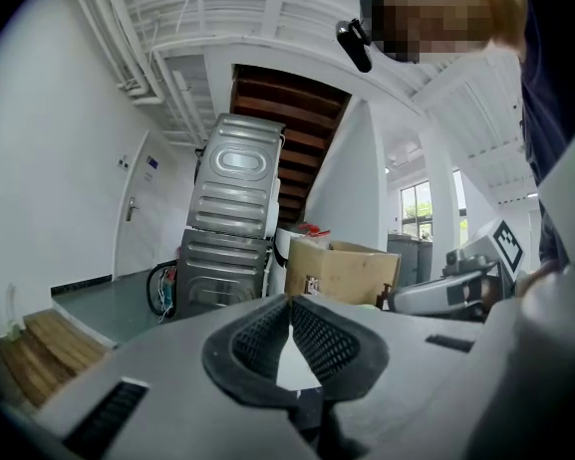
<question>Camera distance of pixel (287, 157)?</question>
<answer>1851 millimeters</answer>
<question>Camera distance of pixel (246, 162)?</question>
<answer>885 millimeters</answer>
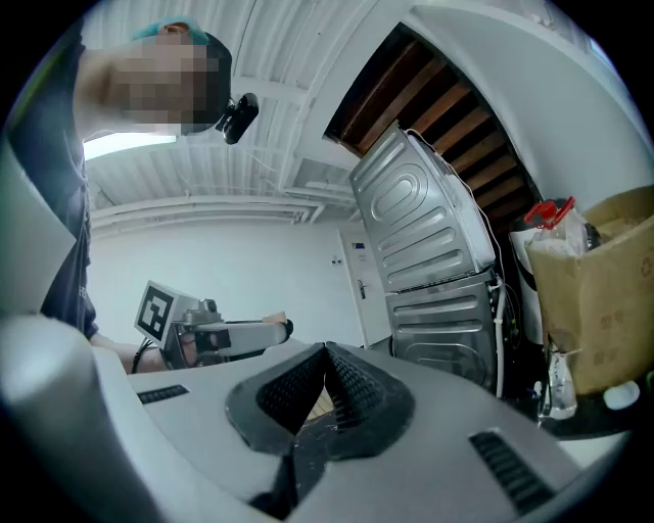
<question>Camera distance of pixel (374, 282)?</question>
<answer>2679 millimeters</answer>
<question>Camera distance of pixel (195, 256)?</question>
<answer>1640 millimeters</answer>
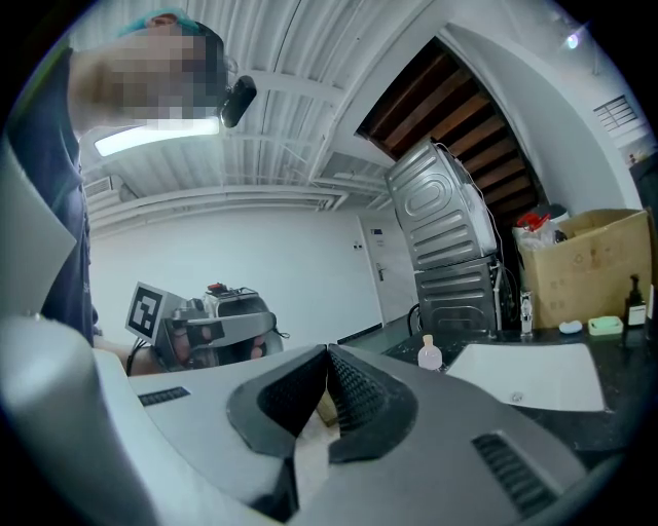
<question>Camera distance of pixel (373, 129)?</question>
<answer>1348 millimeters</answer>
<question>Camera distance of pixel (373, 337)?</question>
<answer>2426 millimeters</answer>
